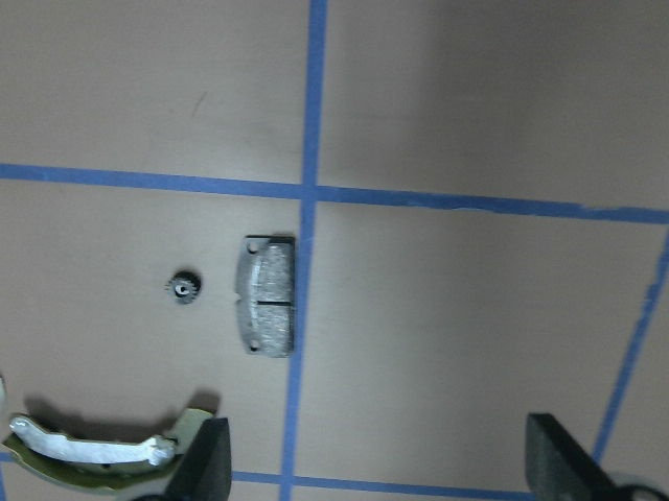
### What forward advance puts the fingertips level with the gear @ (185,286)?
~16.8cm

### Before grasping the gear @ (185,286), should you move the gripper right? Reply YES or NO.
NO

